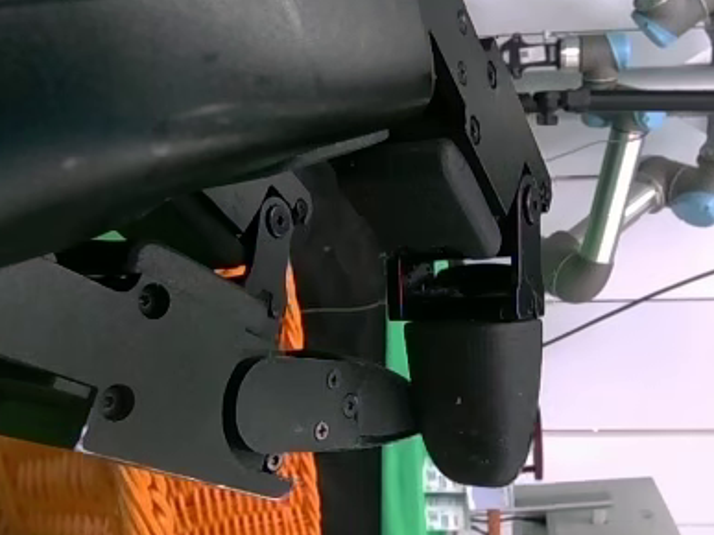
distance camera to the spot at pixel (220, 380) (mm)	132
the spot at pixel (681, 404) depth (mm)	1974
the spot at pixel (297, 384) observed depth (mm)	147
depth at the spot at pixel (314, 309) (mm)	910
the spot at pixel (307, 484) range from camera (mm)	439
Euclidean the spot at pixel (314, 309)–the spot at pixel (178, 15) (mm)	833
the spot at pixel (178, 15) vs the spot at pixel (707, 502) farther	spot at pixel (707, 502)
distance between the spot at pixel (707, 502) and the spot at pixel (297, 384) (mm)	2297
